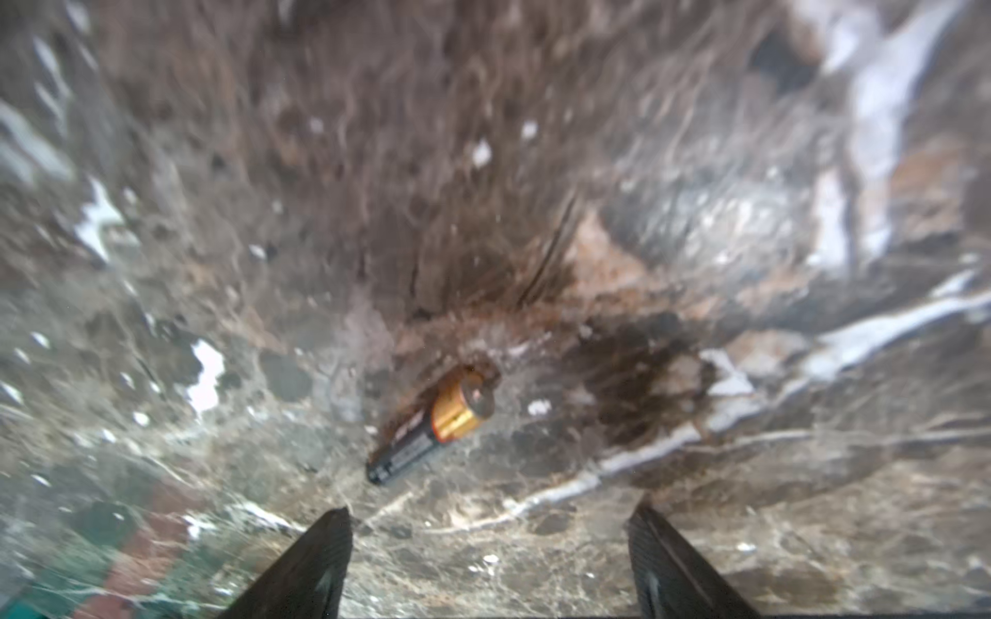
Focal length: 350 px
Q1. How far away from the viewer does the battery sit (cm)?
A1. 8.1

